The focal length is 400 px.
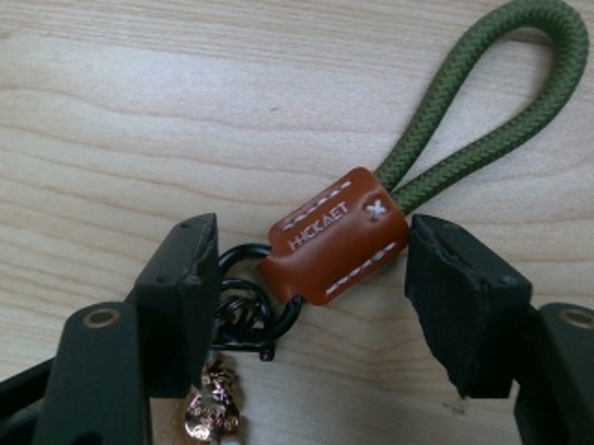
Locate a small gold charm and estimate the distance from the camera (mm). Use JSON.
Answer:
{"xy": [214, 408], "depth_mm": 112}

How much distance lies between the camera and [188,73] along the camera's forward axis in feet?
0.384

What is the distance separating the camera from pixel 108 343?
0.059 meters

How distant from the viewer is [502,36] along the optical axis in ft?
0.364

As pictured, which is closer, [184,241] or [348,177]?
[184,241]

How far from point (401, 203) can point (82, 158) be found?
94 mm

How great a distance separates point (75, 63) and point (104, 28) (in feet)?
0.046

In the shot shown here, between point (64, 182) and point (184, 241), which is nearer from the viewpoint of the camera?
point (184, 241)

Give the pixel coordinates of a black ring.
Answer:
(245, 316)

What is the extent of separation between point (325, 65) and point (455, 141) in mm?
42

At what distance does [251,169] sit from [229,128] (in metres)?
0.014

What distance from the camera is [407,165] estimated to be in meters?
0.106

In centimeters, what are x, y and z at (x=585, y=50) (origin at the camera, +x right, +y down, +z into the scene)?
(7.2, -4.3, 10.3)

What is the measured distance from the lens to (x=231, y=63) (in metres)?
0.116

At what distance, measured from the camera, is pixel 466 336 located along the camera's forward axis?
0.235ft

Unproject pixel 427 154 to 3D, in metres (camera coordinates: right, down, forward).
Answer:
(0.036, -0.019, 0.113)

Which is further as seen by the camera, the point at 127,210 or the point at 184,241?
the point at 127,210

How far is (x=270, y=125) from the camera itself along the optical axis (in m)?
0.116

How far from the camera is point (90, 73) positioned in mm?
119
